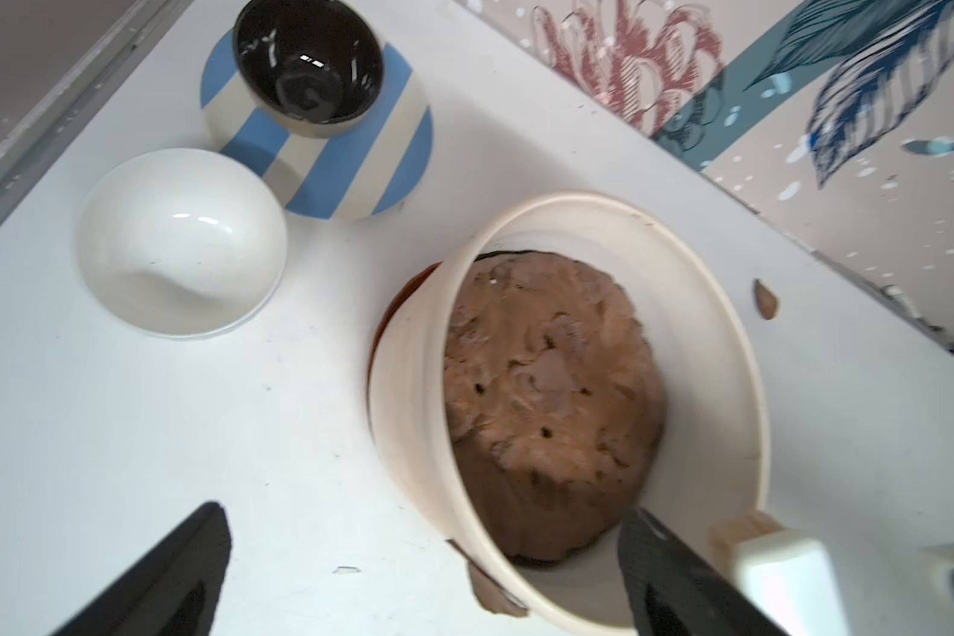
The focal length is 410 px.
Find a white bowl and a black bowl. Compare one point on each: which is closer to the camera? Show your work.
White bowl: pixel (183, 221), depth ≈ 29.5 cm
Black bowl: pixel (308, 52), depth ≈ 34.4 cm
Depths: 29.5 < 34.4
Answer: white bowl
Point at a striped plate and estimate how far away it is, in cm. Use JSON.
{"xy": [347, 175], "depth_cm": 36.2}
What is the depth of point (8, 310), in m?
0.27
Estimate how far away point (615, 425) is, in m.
0.27
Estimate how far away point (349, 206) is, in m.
0.35
